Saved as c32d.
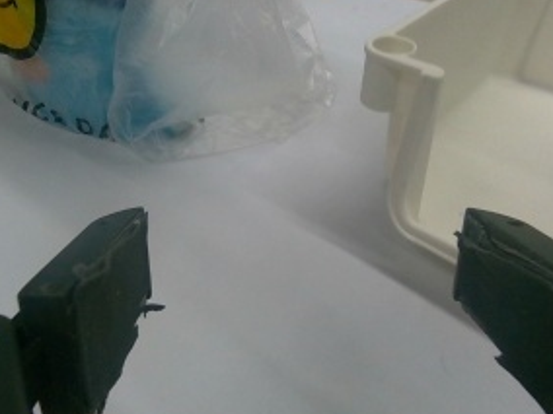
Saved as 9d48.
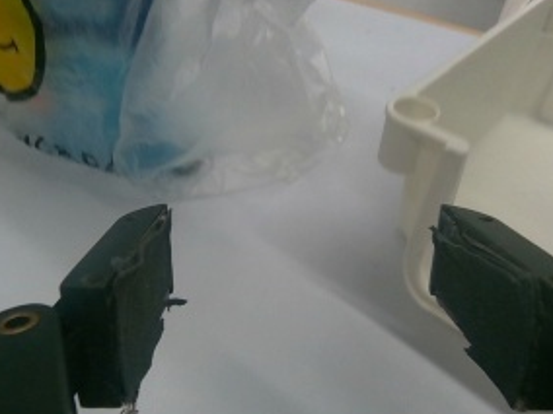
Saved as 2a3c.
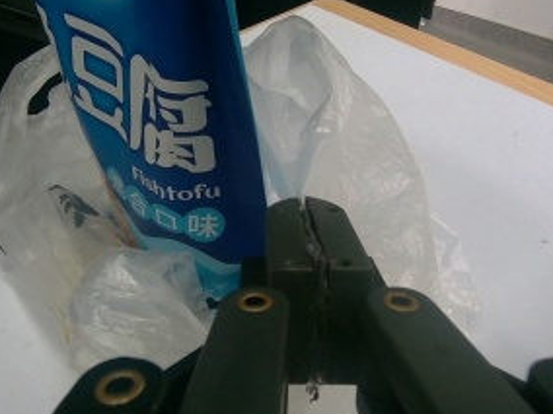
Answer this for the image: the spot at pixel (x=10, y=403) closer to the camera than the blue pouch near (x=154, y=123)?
nope
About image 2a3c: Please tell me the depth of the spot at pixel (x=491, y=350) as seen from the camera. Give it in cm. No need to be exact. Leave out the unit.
22
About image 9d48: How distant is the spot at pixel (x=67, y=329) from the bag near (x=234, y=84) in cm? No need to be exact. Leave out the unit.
16
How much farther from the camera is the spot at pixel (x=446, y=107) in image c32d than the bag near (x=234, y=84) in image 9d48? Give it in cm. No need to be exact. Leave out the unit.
5
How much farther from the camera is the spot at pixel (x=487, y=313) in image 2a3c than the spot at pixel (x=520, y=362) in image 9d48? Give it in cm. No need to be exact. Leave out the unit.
16
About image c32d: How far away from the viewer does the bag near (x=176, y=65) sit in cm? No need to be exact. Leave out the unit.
21
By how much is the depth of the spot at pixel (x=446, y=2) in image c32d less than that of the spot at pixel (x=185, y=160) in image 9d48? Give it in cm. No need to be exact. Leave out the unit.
4
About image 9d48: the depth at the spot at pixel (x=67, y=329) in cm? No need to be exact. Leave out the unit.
7
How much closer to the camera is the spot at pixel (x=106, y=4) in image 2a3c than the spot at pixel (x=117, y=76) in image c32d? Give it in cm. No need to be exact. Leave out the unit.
8
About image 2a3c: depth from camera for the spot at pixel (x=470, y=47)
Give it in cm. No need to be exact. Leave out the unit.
159
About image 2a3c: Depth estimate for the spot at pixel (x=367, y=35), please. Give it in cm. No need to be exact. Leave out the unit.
44
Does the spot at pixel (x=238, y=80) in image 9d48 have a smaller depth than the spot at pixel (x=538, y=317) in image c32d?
nope
